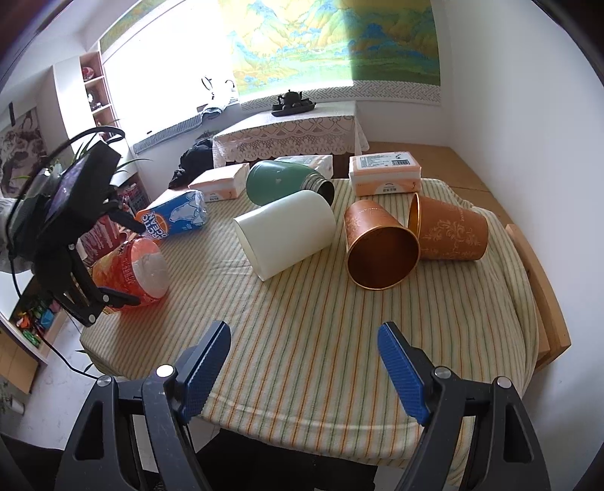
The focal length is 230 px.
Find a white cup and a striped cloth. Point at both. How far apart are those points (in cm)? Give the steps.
White cup: pixel (278, 234), depth ≈ 22.3 cm
Striped cloth: pixel (302, 380), depth ≈ 17.6 cm
Offset across the image ≈ 12.7 cm
Depth offset = 22.3 − 17.6 = 4.7 cm
Total distance = √(offset across the image² + depth offset²) = √(12.7² + 4.7²) = 13.5 cm
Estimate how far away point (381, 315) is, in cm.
20.8
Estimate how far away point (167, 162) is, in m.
1.905
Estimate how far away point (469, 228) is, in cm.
19.1
